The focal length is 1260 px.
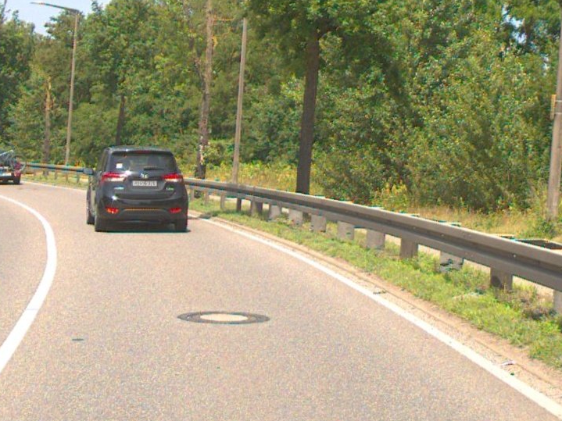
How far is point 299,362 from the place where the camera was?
363 inches

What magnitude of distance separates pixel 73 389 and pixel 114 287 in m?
5.88

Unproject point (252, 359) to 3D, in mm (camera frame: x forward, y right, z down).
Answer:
(9406, -218, 1055)

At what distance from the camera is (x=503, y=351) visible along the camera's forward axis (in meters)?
9.71

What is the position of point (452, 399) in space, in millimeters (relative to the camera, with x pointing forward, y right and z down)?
(7932, 1064, 1120)

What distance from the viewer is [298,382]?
333 inches

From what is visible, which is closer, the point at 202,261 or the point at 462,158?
the point at 202,261

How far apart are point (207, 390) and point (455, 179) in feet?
84.5

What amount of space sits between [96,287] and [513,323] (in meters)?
5.41

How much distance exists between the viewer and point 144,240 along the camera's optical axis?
70.0ft

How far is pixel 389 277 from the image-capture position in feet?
48.6

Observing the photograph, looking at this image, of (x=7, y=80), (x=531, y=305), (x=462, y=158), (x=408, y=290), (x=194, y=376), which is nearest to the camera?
(x=194, y=376)

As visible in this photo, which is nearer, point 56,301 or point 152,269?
point 56,301

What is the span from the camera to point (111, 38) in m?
48.5

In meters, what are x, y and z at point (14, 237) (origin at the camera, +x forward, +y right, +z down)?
(21.91, -4.63, 0.44)

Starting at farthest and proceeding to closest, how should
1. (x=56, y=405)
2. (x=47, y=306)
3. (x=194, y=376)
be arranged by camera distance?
(x=47, y=306), (x=194, y=376), (x=56, y=405)

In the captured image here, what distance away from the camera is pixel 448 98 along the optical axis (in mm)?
33341

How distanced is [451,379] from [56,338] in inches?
133

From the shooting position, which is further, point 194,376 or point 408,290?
point 408,290

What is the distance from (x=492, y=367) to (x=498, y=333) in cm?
126

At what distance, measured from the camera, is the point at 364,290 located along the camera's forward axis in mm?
14051

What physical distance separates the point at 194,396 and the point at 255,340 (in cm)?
220

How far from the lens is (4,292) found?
13.5 meters
